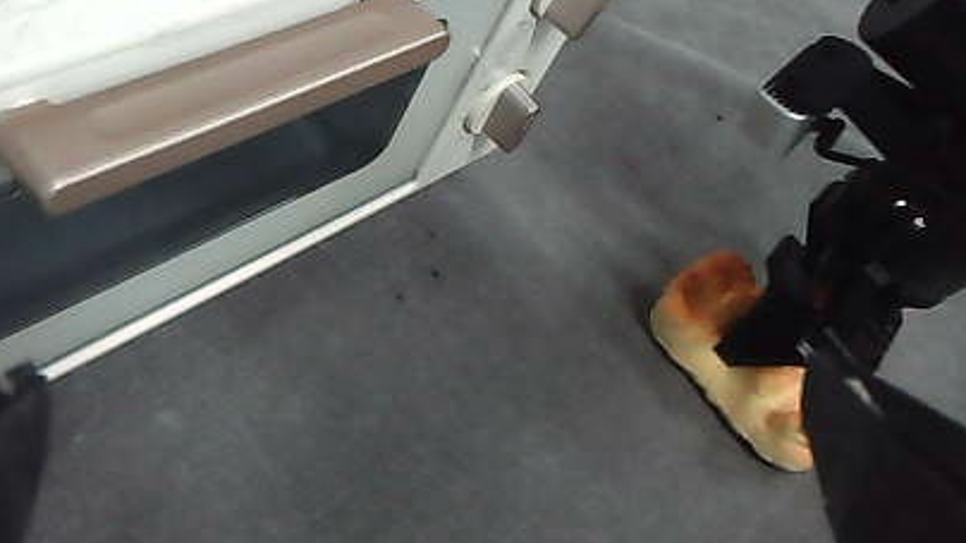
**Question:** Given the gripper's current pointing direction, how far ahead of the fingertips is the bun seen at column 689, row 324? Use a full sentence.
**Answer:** The along-axis distance from the fingertips to the bun seen at column 689, row 324 works out to 34.9 centimeters.

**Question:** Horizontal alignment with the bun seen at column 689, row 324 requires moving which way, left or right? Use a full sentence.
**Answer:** The bun seen at column 689, row 324 lies to the gripper's right.

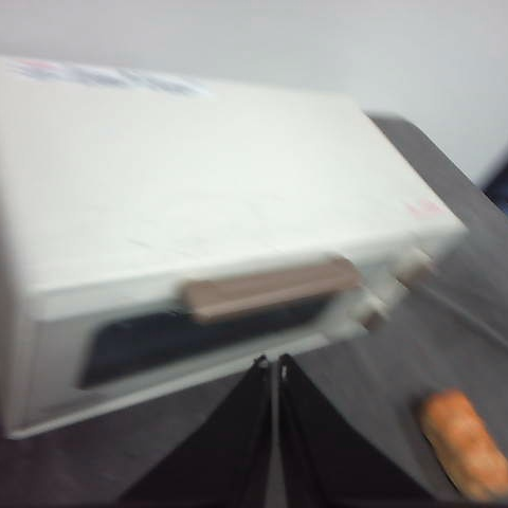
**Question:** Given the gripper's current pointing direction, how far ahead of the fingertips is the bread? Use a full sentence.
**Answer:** The along-axis distance from the fingertips to the bread works out to 28.8 centimeters.

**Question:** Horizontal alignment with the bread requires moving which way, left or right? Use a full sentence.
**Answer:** The bread lies to the gripper's right.

